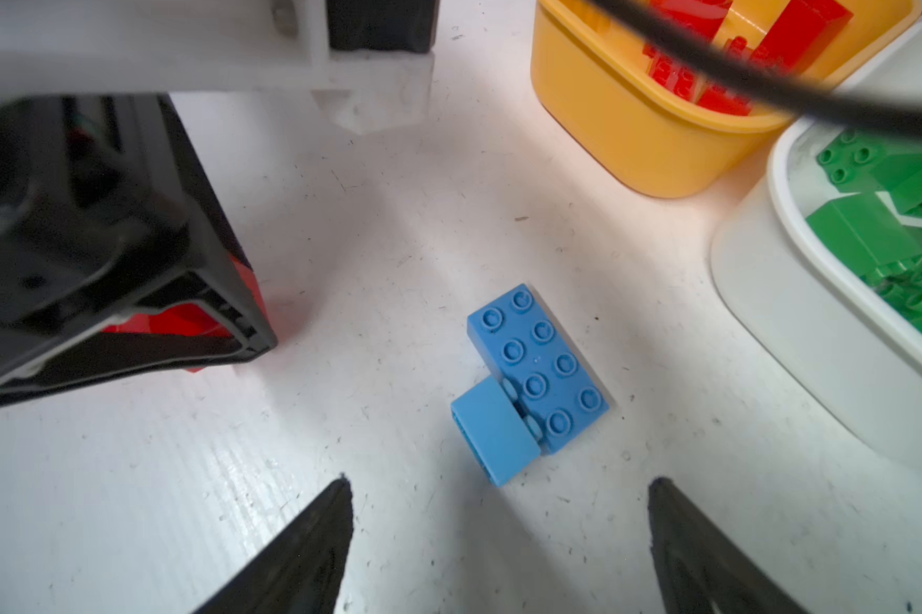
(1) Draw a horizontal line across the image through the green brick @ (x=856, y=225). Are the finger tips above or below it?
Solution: below
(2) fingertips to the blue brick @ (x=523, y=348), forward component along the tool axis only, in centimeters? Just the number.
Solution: 6.2
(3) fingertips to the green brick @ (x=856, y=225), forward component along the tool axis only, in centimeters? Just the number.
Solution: 11.2
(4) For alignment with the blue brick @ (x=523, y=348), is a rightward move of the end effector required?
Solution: yes
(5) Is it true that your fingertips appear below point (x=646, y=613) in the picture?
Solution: no
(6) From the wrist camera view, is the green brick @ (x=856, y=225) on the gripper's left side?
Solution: no
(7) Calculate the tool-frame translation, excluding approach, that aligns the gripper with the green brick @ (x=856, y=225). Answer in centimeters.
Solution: 18.3 to the right; 3.5 up
